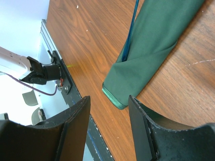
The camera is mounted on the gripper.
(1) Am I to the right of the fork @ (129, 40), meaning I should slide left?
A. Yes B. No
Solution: B
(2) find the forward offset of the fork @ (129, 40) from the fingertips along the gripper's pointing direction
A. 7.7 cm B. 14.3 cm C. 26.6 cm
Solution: B
